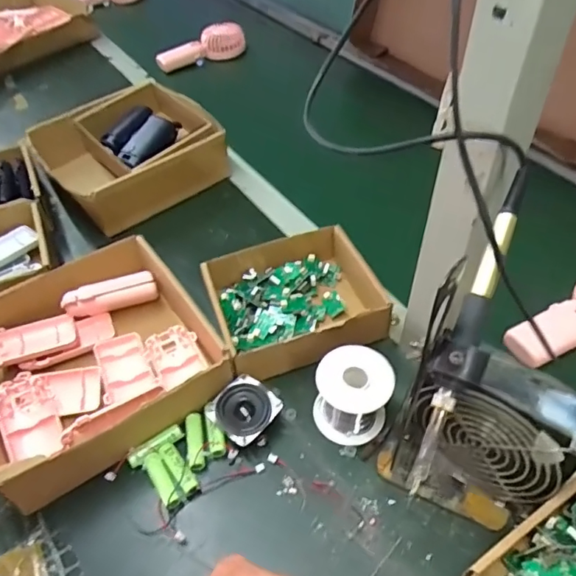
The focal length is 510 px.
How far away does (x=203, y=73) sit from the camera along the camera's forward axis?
1041 millimetres

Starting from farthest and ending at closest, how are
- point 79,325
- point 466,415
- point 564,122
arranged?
point 564,122
point 79,325
point 466,415

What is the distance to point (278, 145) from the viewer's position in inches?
41.62

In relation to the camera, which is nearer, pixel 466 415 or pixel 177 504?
pixel 466 415

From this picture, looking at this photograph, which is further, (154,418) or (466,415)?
(154,418)

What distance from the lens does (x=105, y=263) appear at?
56.9 cm

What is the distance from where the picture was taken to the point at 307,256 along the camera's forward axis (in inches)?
23.20

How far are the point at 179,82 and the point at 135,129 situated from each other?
370 mm

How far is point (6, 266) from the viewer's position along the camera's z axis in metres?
0.612

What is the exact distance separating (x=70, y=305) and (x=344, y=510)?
0.335 meters

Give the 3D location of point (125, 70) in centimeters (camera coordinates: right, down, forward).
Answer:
(-30.0, -40.3, 95.2)

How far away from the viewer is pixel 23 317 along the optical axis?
0.560 metres

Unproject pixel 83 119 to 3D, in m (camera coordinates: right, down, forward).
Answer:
(-0.285, -0.235, 0.719)

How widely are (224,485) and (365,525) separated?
0.123 m

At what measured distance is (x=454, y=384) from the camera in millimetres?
316

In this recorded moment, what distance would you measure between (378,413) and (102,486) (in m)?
0.254

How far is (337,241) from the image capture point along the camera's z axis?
57.5 centimetres

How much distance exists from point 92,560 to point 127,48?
127.2 centimetres

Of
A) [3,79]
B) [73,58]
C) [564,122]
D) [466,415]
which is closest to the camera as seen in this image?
[466,415]

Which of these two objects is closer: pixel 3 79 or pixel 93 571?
pixel 93 571

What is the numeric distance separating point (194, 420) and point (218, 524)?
93mm

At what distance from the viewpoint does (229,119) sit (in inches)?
42.25

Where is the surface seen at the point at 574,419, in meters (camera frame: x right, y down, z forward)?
(0.189, 0.087, 0.340)
